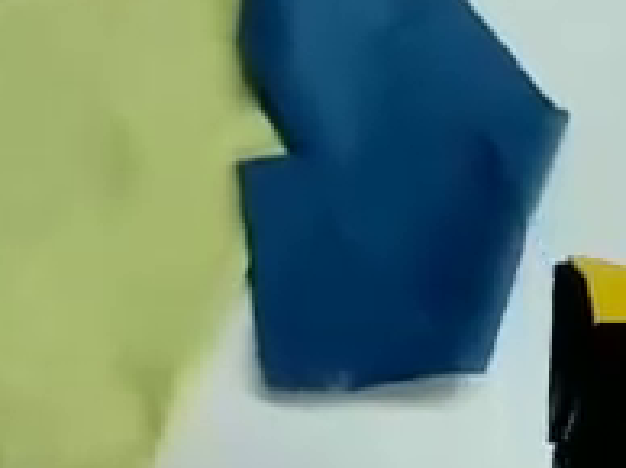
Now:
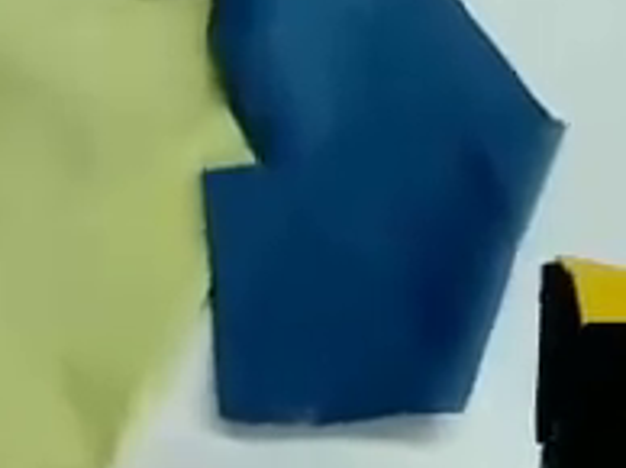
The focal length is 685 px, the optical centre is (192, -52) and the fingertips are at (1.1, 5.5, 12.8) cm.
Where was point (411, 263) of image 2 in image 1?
[431, 242]
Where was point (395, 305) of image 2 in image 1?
[418, 279]
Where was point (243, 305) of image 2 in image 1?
[279, 282]
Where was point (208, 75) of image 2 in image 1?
[238, 74]
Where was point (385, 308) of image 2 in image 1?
[409, 282]
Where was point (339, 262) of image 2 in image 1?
[365, 242]
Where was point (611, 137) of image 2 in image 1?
[614, 135]
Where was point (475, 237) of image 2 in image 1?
[489, 221]
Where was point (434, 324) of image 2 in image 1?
[454, 295]
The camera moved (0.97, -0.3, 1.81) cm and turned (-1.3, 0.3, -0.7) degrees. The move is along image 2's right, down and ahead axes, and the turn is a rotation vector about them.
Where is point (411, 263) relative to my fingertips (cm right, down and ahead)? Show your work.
In image 1: (431, 242)
Lens distortion: large, but it mostly cancels out here
With the camera's turn undone = (431, 242) rotated by (1.3, -0.3, 0.7) degrees = (421, 226)
Shift in y = 226 - 263 = -37 px
Pixels from centre = 226 - (-52) = 278 px
Depth = (focal length · move down - pixels from centre · move ahead) / shift = (685 · (-0.3) - 278 · 1.81) / (-37) = (-205.5 - 503.18) / (-37) = -708.68 / (-37) = 19.2 cm
Right of the camera ≈ 6.9 cm
Down from the camera ≈ 9.9 cm
From the fingertips = (right, down, depth) - fingertips = (6.9, 9.9, 19.2) - (1.1, 5.5, 12.8) = (5.8, 4.4, 6.4) cm
Between the fingers? no
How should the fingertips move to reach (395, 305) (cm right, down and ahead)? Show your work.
In image 1: (418, 279)
Lens distortion: large, but it mostly cancels out here
With the camera's turn undone = (418, 279) rotated by (1.3, -0.3, 0.7) degrees = (408, 262)
Shift in y = 262 - 305 = -43 px
Pixels from centre = 262 - (-52) = 314 px
Depth = (focal length · move down - pixels from centre · move ahead) / shift = (685 · (-0.3) - 314 · 1.81) / (-43) = (-205.5 - 568.34) / (-43) = -773.84 / (-43) = 18.0 cm
Right of the camera ≈ 6.1 cm
Down from the camera ≈ 10.8 cm
From the fingertips = (right, down, depth) - fingertips = (6.1, 10.8, 18.0) - (1.1, 5.5, 12.8) = (5.0, 5.3, 5.2) cm
Between the fingers? no
